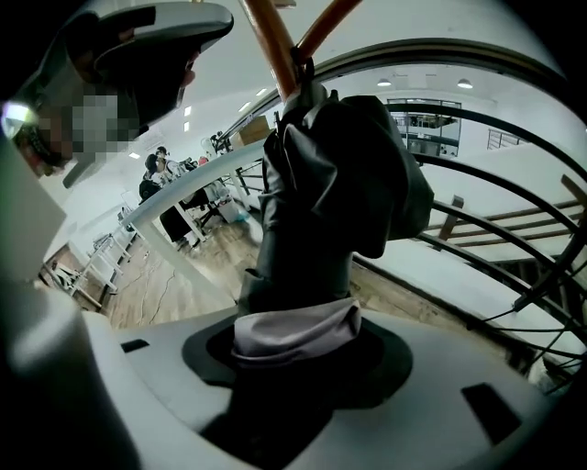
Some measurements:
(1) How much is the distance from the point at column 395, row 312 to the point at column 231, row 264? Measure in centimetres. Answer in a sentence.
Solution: Going straight from the point at column 395, row 312 to the point at column 231, row 264 covers 115.9cm.
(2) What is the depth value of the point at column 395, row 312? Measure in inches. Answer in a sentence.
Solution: From the viewpoint of this photo, the point at column 395, row 312 is 21.4in away.
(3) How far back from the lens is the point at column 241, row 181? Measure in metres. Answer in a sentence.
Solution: The camera is separated from the point at column 241, row 181 by 1.977m.
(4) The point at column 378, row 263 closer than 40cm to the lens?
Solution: No.
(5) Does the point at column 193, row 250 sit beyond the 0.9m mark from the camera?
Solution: Yes.
